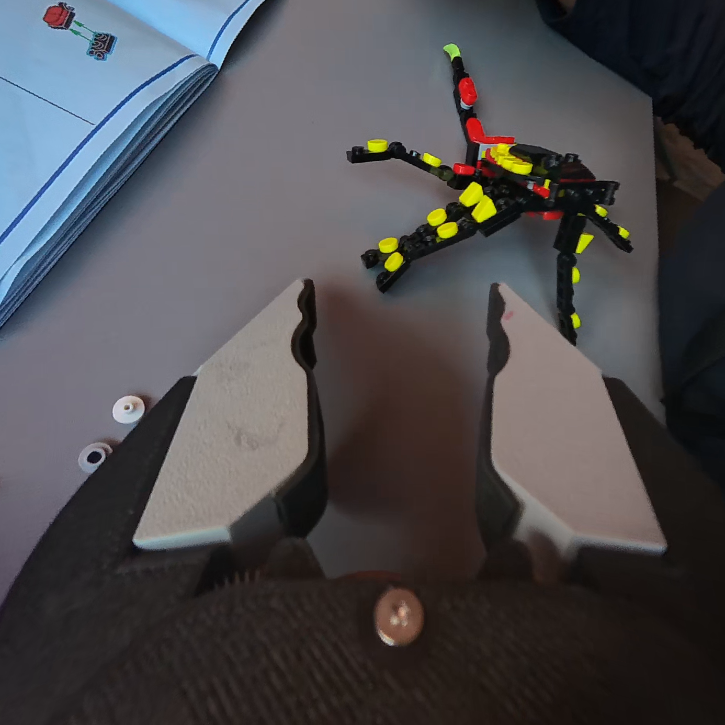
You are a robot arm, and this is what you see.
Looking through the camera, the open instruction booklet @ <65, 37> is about 0.14 metres away.
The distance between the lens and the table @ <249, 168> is 0.17 metres.
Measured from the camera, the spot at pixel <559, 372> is 0.09 metres away.
